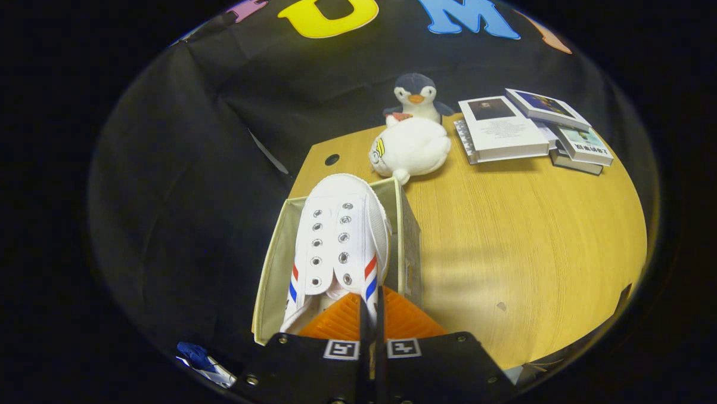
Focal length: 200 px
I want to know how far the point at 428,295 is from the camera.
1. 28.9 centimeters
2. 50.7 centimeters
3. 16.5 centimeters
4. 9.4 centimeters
1

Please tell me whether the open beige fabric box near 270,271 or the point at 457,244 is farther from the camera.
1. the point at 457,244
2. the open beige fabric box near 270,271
1

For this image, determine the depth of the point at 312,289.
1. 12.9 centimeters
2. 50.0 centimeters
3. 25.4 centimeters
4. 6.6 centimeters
1

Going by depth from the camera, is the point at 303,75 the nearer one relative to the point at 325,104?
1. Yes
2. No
1

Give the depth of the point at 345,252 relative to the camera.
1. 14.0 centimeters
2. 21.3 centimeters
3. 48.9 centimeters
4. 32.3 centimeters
1

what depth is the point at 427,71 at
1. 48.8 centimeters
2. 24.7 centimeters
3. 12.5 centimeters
1

